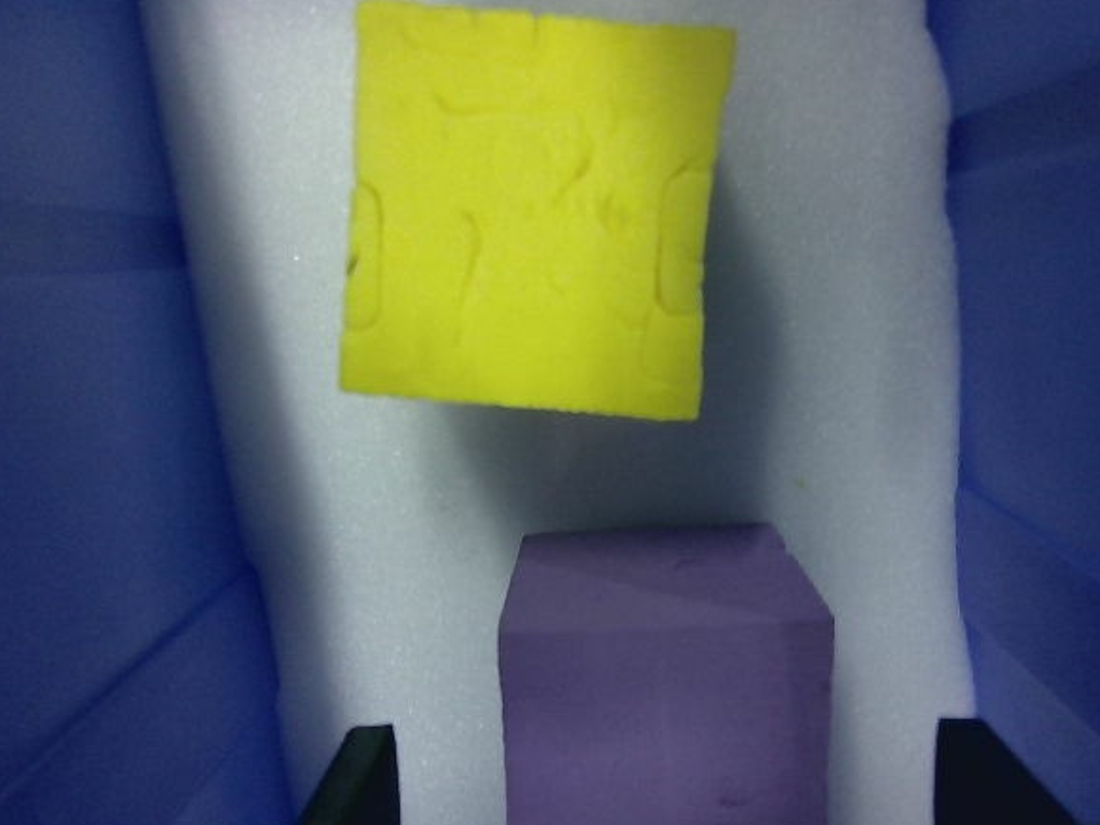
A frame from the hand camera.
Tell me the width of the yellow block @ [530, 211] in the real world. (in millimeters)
54
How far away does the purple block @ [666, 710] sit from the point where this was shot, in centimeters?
14.9
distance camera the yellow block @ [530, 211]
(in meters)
0.134
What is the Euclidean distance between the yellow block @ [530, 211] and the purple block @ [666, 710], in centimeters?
8.5
